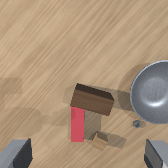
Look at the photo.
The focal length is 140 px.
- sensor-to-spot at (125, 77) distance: 11.7 inches
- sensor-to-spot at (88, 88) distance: 11.4 inches
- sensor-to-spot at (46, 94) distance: 12.3 inches
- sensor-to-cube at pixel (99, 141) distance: 11.9 inches
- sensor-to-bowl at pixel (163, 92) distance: 11.6 inches
